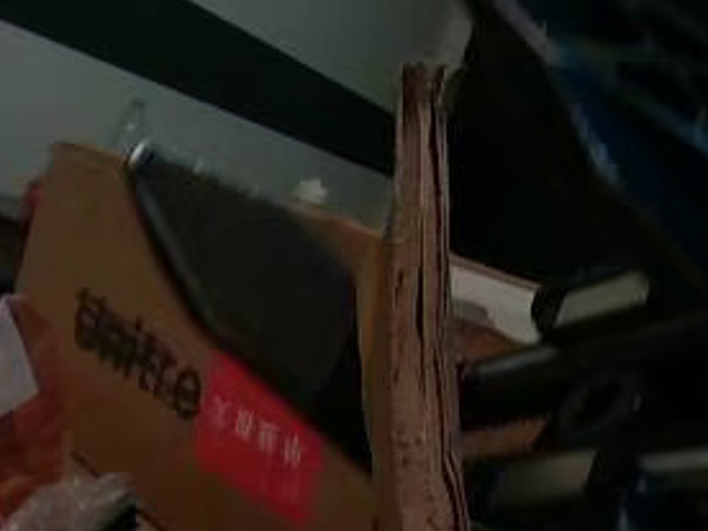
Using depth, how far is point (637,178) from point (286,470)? approximately 15 in
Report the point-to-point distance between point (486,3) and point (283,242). approximately 3 in
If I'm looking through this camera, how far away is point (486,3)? approximately 4 in
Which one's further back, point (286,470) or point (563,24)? point (286,470)
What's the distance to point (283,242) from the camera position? approximately 6 in
